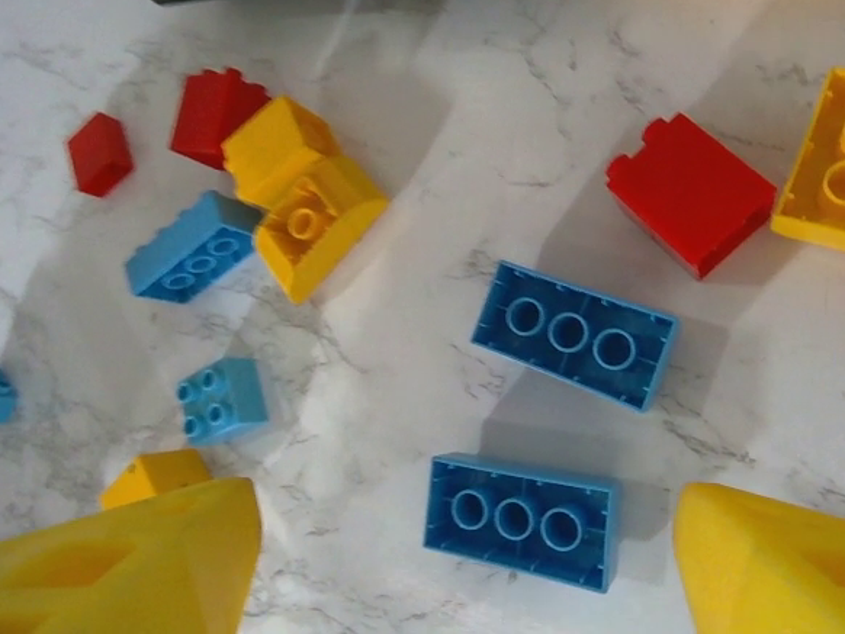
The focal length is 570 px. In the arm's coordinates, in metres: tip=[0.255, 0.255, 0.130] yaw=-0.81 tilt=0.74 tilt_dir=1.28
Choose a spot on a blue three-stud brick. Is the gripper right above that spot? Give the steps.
Blue three-stud brick: pixel (520, 518)
Spot straight below the gripper: (610, 455)
Gap right in the image ≈ -0.028 m
Gap up in the image ≈ -0.020 m
Image right, in the arm's axes = (cos(yaw), sin(yaw)) = (cos(-0.81), sin(-0.81)) = (0.689, -0.724)
Image up, in the arm's axes = (-sin(yaw), cos(yaw)) = (0.724, 0.689)
Move = gap right × image right + gap up × image up = -0.028 × (0.689, -0.724) + (-0.020) × (0.724, 0.689) = (-0.034, 0.006) m
Goal = tip + move = (0.255, 0.255) + (-0.034, 0.006) = (0.221, 0.261) m
Length of the move = √((-0.034)² + 0.006²) = 0.035 m
Lined up (within 0.02 m)? 0.035 ≥ 0.02, so no
